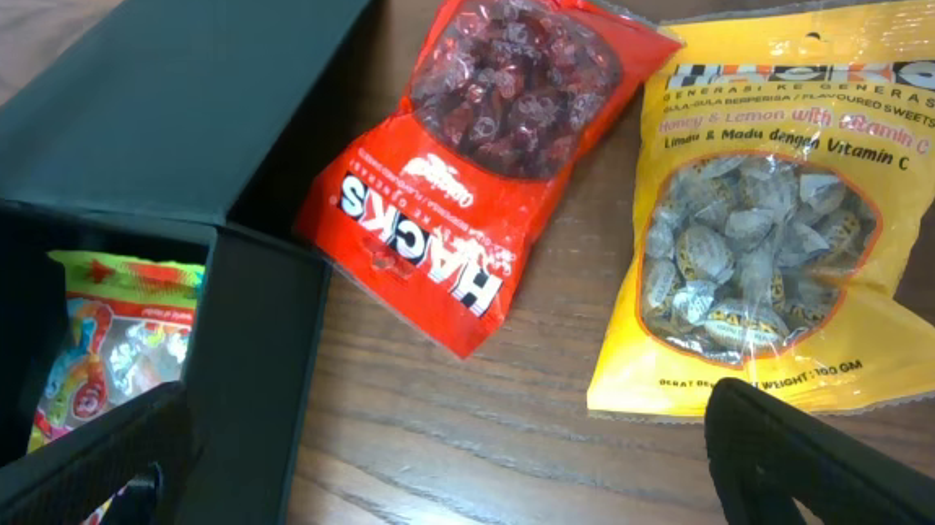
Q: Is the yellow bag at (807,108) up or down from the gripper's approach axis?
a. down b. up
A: b
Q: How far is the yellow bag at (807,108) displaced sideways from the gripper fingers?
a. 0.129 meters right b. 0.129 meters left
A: a
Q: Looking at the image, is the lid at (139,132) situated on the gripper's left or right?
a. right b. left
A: b
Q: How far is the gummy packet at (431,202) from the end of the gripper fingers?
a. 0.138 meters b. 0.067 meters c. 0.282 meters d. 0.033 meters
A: a
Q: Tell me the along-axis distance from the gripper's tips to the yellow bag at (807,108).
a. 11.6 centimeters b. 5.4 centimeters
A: a
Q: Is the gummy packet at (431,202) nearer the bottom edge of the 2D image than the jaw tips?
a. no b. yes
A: a
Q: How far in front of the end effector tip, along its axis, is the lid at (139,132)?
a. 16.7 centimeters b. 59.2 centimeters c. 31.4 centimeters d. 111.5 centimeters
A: a
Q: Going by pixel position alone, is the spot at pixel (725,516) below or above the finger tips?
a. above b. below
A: b
